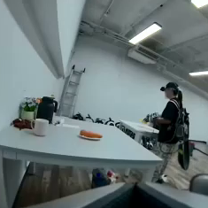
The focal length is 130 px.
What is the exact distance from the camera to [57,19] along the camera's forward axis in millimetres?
686

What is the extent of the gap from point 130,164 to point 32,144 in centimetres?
45.6

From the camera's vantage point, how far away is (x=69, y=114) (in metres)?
3.330

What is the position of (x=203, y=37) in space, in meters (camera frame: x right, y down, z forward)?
(2.047, -1.504, 2.250)

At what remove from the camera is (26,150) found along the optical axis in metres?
0.474

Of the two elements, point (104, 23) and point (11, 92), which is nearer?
point (11, 92)

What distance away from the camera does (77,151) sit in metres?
0.578

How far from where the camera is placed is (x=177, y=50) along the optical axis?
3412mm

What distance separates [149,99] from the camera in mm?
3928

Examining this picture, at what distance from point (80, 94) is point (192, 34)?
2.992 metres

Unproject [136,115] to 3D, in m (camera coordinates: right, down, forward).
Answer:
(0.958, 0.335, 3.827)

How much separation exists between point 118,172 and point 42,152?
1.287 metres

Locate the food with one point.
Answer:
[91,135]

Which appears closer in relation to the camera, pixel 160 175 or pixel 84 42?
pixel 160 175

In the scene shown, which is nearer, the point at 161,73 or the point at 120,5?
the point at 120,5

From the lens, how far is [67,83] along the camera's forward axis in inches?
128.65

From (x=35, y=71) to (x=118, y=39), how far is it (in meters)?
2.676

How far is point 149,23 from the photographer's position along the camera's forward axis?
254.1 centimetres
